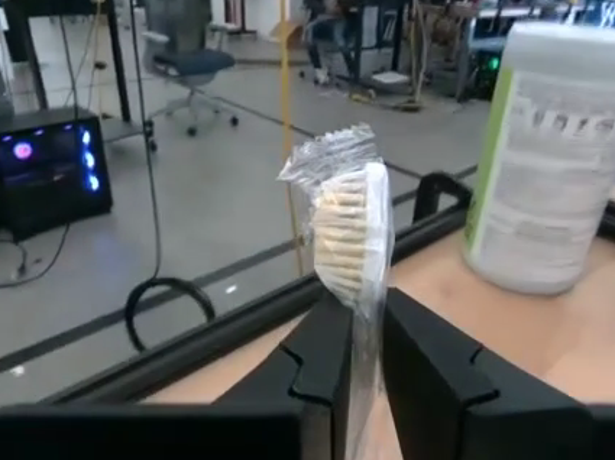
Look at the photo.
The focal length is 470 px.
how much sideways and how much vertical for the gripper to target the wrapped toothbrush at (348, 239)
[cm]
left: 0.3 centimetres and up: 1.7 centimetres

